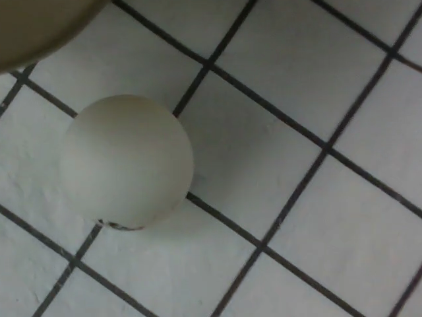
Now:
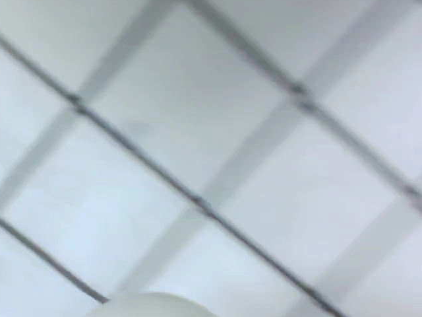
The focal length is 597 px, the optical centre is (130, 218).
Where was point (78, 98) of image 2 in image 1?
hidden
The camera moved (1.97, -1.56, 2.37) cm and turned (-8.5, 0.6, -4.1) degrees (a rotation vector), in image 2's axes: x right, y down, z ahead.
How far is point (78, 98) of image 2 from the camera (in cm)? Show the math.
Same point in image 1: hidden, so can't triangulate
Estimated depth ≈ 15.8 cm
